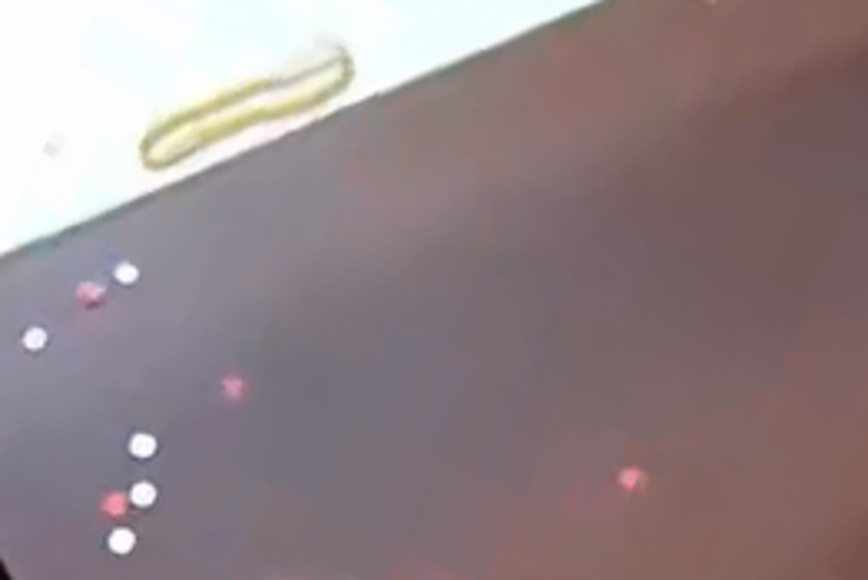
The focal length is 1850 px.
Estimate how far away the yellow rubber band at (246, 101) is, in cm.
42.2
